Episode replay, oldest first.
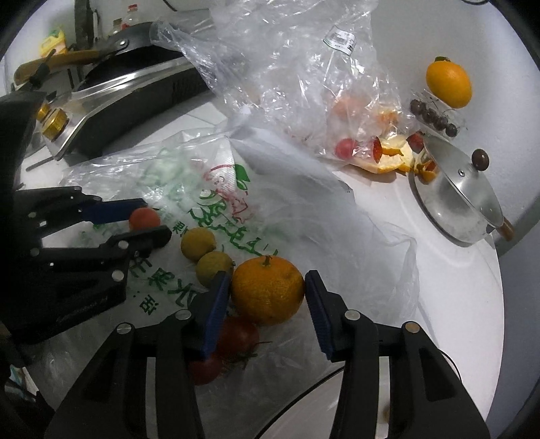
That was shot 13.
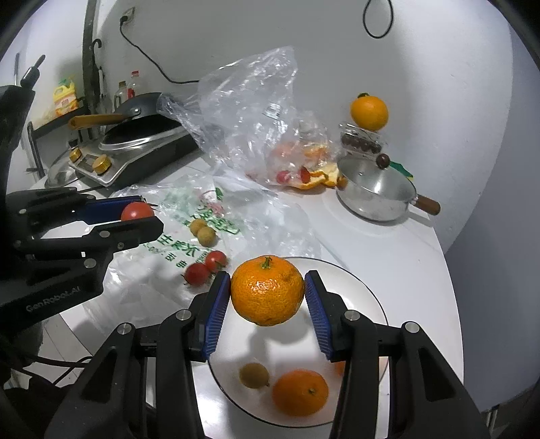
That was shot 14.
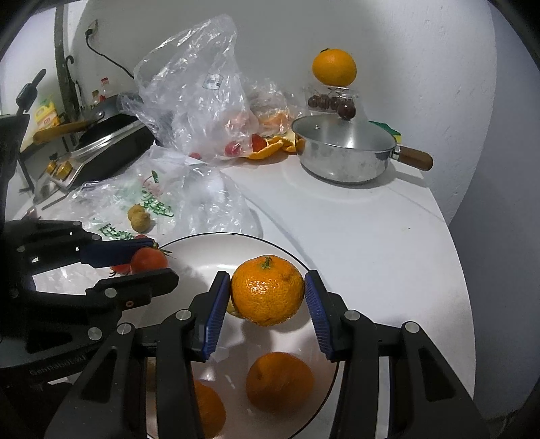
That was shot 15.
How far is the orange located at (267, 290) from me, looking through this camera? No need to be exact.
101 mm
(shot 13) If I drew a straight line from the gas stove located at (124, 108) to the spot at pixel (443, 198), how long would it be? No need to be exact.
402 mm
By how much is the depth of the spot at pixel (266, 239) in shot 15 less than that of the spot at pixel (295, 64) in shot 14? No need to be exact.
93 mm
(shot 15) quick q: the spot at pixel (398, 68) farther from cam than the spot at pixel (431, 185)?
no
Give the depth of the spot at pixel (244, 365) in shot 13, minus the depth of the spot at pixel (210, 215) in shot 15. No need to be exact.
-116 mm
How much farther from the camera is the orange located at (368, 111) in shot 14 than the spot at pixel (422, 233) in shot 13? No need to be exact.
198 mm
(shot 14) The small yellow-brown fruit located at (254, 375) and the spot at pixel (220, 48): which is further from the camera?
the spot at pixel (220, 48)
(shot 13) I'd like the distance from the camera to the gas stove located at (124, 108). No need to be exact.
189 mm
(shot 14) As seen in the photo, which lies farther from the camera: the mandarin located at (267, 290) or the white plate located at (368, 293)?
the white plate
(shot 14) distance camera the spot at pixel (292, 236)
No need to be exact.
270 mm
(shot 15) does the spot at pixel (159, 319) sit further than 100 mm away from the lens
yes
